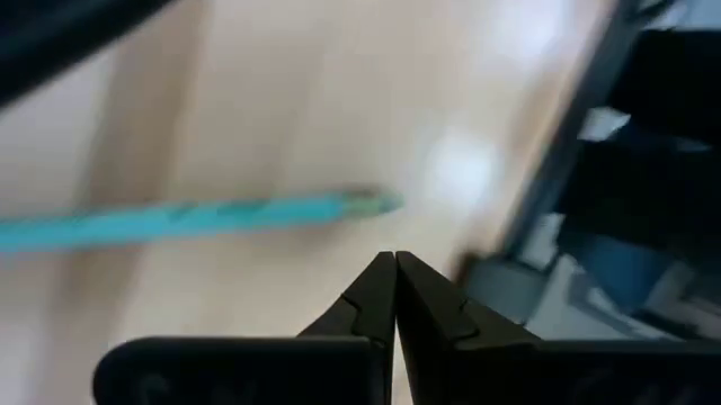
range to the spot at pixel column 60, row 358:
0.092 m
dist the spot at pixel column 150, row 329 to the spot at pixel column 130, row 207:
0.036 m
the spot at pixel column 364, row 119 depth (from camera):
0.108 m
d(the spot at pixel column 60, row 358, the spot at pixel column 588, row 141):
0.198 m
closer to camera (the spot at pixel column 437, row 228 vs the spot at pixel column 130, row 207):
the spot at pixel column 130, row 207
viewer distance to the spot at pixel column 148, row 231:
0.086 m
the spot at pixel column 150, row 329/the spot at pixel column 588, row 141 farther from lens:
the spot at pixel column 588, row 141
